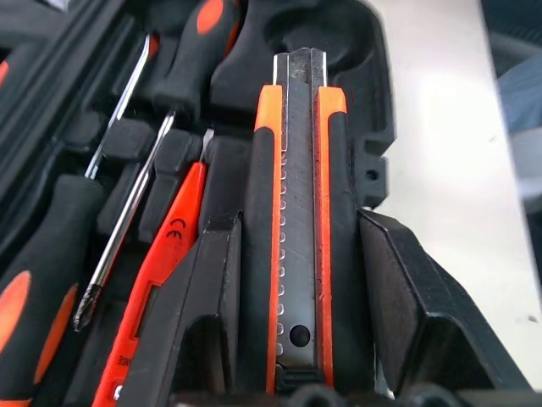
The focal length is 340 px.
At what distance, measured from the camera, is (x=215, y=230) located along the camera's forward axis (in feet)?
0.263

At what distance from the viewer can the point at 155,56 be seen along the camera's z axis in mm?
169

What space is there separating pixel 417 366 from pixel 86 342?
0.100 m

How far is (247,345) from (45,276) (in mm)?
75

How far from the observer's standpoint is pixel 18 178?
0.386 ft

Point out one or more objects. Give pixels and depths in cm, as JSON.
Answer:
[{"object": "utility knife", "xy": [299, 220], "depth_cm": 9.2}, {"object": "slim all-orange tester screwdriver", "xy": [165, 253], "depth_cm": 11.4}]

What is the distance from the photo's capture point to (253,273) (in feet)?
0.271

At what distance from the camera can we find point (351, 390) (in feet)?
0.232

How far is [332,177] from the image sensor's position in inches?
3.73

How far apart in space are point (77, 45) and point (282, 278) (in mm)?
140

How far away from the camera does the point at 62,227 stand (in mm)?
115

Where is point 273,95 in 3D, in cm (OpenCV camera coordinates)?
(0.1, -3.6, 11.1)

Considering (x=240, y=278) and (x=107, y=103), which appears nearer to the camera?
(x=240, y=278)

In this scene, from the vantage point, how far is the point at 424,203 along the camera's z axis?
0.508 ft

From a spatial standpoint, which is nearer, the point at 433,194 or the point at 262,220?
the point at 262,220

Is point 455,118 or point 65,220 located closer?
point 65,220

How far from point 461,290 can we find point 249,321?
1.76 inches

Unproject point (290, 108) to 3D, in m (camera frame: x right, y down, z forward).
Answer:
(0.007, -0.031, 0.110)
